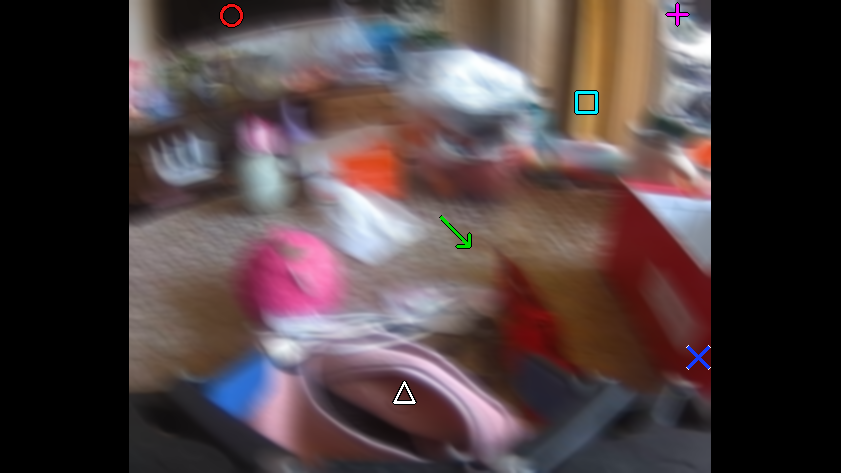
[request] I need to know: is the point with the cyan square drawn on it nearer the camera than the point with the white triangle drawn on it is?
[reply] No.
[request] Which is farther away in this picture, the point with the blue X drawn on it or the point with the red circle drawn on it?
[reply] point with the red circle drawn on it
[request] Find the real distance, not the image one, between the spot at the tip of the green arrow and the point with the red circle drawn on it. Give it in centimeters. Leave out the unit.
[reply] 172.5
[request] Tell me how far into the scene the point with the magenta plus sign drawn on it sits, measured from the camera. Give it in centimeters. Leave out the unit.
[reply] 128.9
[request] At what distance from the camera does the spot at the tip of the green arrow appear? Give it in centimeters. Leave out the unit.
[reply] 44.8
